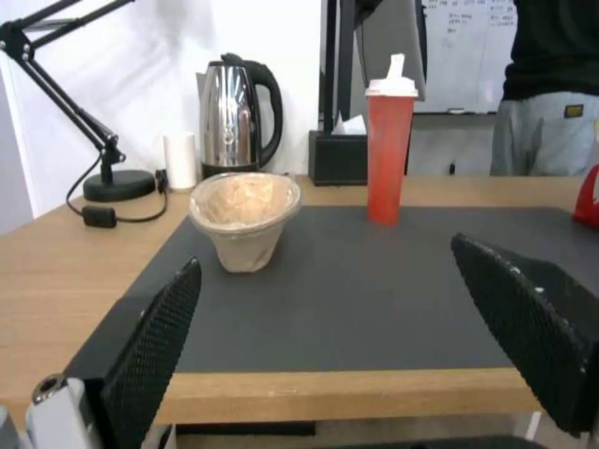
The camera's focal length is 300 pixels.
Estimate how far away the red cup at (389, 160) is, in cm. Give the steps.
Actual size ~ 6.2 cm
Edges: (368, 159), (405, 161)
Size in pixels = sqrt((405 - 368)**2 + (161 - 159)**2) = 37 px
Distance from the camera = focal length * actual size / size in pixels = 300 * 6.2 / 37 = 50.3 cm
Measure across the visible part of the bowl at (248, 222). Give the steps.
Actual size ~ 10.9 cm
Edges: (193, 222), (286, 222)
Size in pixels = 286 - 193 = 93 px
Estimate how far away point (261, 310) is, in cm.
32.9
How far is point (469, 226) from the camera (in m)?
0.553
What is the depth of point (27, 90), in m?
0.818
